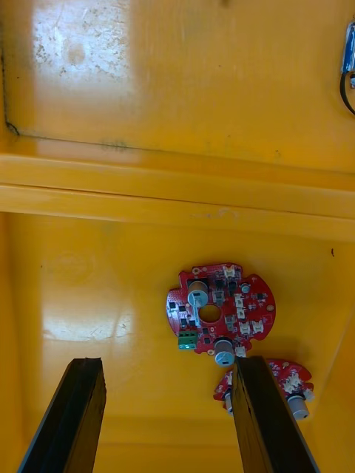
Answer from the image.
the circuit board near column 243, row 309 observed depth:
9.5 in
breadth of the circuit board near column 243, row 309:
3.6 in
